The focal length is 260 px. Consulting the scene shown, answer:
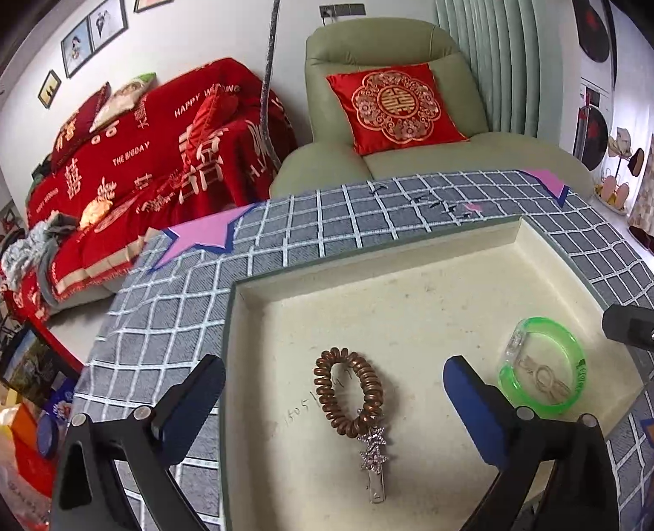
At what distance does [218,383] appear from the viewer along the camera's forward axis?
94 millimetres

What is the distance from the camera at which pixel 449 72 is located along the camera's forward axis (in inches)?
31.09

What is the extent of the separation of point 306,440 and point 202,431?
0.079m

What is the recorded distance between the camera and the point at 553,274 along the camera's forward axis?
0.173m

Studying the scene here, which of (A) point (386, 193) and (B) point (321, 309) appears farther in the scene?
(A) point (386, 193)

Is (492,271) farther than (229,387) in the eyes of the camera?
Yes

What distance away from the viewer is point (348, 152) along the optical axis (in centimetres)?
71.9

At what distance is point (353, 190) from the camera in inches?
14.15

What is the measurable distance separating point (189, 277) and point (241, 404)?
183 mm

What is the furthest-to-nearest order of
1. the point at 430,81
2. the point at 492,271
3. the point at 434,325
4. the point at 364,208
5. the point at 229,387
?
the point at 430,81 > the point at 364,208 > the point at 492,271 > the point at 434,325 > the point at 229,387

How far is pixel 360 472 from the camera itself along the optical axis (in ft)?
0.368

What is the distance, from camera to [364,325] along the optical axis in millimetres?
190

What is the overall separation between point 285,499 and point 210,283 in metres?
0.218

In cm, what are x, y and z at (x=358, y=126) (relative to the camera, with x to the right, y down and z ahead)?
(10.0, -45.9, 77.5)

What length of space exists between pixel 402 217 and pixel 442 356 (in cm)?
17.3

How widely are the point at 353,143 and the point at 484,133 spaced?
0.561 meters

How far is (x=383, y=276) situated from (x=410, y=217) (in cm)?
10.0

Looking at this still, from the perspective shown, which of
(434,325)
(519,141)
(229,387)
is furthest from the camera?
(519,141)

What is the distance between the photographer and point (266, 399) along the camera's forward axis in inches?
6.19

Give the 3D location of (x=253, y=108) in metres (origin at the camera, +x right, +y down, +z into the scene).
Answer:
(-0.336, -0.720, 1.016)

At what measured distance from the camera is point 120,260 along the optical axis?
809mm

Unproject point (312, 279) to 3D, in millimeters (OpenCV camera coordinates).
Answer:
(-12, 12, 215)

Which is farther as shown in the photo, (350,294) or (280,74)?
(280,74)
